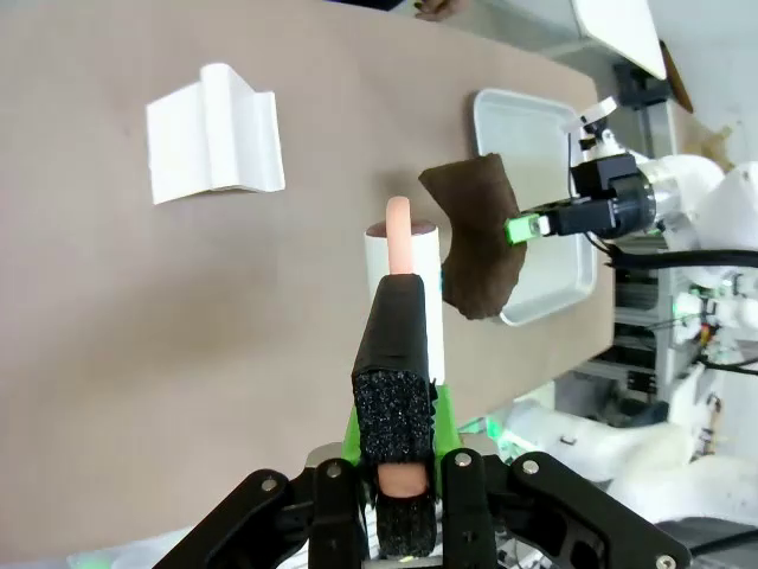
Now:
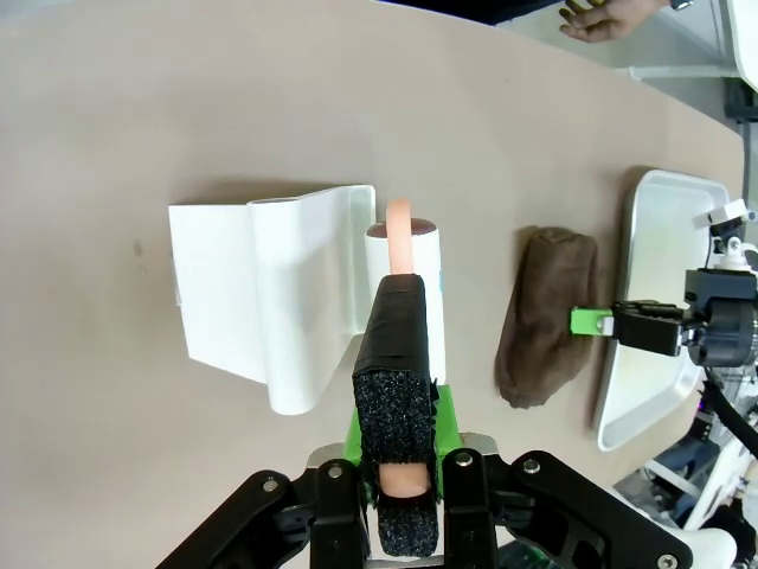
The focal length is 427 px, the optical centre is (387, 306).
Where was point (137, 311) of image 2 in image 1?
[120, 174]
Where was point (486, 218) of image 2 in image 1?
[354, 119]
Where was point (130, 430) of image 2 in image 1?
[106, 269]
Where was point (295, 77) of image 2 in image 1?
[221, 36]
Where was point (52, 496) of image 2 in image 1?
[33, 344]
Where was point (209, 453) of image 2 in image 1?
[165, 290]
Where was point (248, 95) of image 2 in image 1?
[193, 46]
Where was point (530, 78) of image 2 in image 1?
[374, 33]
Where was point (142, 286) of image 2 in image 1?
[125, 157]
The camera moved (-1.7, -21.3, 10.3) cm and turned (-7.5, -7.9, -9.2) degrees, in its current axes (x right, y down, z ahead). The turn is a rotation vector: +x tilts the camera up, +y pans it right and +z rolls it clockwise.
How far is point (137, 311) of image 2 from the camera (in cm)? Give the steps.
Match in image 1: (120, 174)
Lens distortion: too large to triangulate
Depth by eye ≈ 25.1 cm
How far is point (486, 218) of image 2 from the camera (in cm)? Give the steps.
Match in image 1: (354, 119)
Lens distortion: too large to triangulate
Depth by eye ≈ 34.9 cm
